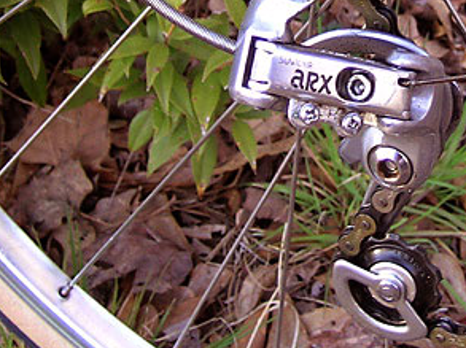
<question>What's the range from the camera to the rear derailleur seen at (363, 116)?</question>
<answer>~51.7 centimeters</answer>
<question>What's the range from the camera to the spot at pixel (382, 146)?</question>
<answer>~52.0 centimeters</answer>
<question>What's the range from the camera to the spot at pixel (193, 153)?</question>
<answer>~63.4 centimeters</answer>
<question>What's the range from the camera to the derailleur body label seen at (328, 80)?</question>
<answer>~50.5 centimeters</answer>
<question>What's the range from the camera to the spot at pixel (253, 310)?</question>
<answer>~66.9 centimeters</answer>
